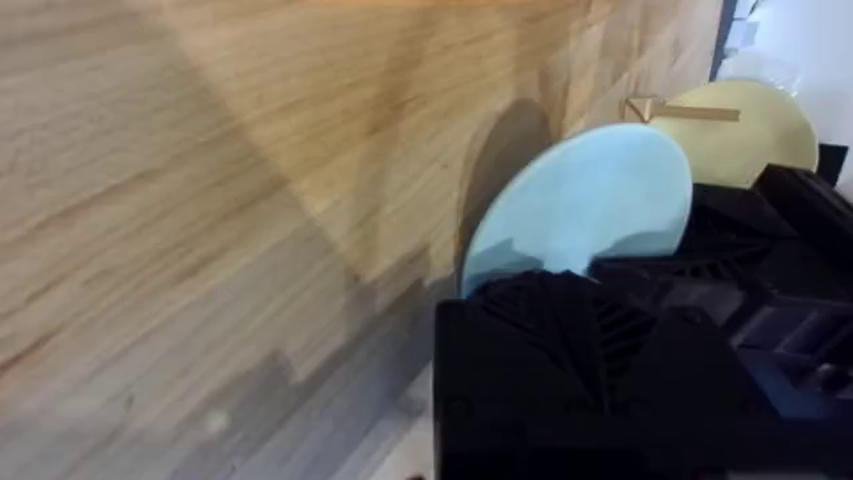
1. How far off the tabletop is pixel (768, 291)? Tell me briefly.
Relative to the tabletop, the height of pixel (768, 291) is 3.9 inches.
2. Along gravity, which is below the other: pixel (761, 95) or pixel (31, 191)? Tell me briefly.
The one that's lower is pixel (31, 191).
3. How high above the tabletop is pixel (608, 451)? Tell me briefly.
Pixel (608, 451) is 2.9 inches above the tabletop.
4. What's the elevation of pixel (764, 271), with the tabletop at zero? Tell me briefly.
Measured up from the tabletop, pixel (764, 271) is at 3.8 inches.
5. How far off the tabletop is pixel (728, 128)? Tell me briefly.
Pixel (728, 128) is 2.6 inches above the tabletop.
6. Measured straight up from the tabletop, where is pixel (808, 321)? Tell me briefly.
Relative to the tabletop, the height of pixel (808, 321) is 4.5 inches.
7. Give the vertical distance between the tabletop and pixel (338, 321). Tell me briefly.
Pixel (338, 321) is 0.0 inches above the tabletop.
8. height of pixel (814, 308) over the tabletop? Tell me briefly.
Relative to the tabletop, the height of pixel (814, 308) is 4.6 inches.
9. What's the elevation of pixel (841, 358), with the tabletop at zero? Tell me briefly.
Measured up from the tabletop, pixel (841, 358) is at 5.2 inches.
